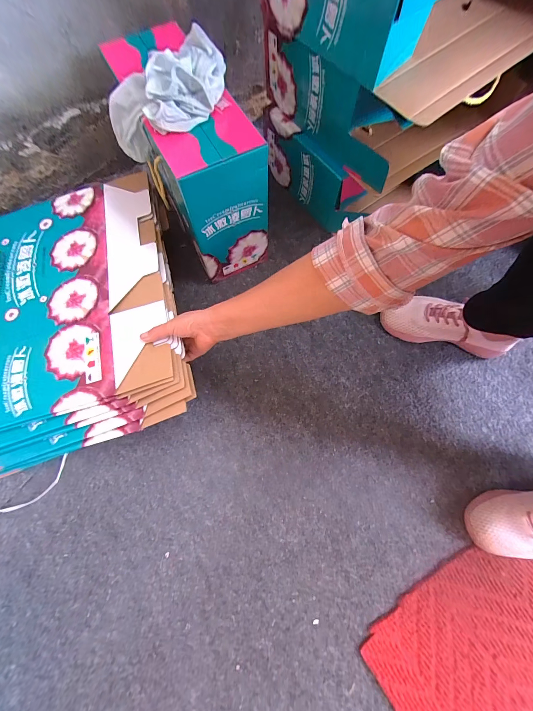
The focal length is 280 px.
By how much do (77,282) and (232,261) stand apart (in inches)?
11.61

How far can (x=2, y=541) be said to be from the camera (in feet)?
1.55

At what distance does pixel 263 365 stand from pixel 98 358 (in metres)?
0.29

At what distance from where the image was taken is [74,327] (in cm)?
47.3

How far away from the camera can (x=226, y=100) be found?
42.5 centimetres

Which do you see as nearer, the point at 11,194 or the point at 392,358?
the point at 392,358

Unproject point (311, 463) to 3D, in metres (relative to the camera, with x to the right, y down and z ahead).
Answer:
(0.083, 0.197, 0.506)

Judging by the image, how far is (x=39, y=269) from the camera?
53.5cm

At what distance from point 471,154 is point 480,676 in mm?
674

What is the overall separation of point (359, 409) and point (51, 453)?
1.796 ft

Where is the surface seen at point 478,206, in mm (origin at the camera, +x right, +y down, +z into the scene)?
(140, -98, 183)

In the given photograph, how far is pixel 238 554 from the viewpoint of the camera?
0.47 metres

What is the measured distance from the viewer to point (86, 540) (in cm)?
47.4

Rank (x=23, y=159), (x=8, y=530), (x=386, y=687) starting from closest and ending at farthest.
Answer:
(x=386, y=687) → (x=8, y=530) → (x=23, y=159)

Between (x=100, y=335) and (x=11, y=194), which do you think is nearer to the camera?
(x=100, y=335)

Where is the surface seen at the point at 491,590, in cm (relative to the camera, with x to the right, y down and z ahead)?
(35.9, 37.5, 44.3)

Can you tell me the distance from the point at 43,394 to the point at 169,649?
44.4cm

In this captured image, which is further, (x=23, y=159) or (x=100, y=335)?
(x=23, y=159)

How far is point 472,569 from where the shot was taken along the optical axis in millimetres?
454

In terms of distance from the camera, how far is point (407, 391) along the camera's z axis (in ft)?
1.77

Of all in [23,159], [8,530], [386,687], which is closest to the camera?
[386,687]

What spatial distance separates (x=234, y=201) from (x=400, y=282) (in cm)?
31.8

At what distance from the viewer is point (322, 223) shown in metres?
0.66
